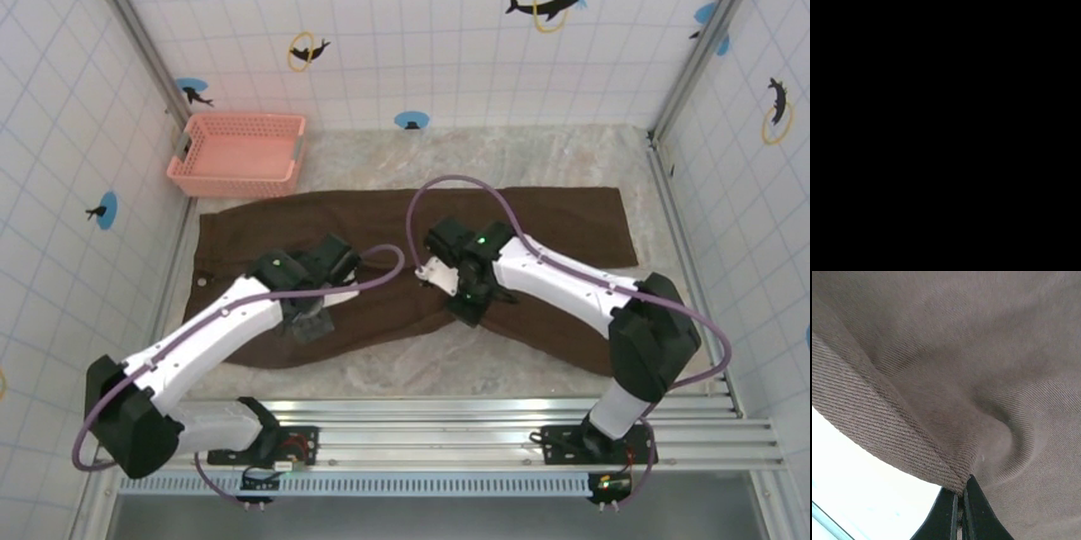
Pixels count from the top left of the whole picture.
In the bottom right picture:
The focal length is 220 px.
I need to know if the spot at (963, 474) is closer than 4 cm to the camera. No.
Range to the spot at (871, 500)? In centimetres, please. About 21.0 cm.
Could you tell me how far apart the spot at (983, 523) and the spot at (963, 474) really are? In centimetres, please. About 3.1 cm.
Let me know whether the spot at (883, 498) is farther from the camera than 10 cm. Yes.
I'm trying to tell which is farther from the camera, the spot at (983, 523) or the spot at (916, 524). The spot at (916, 524).
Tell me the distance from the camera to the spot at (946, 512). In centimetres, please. About 6.3 cm.
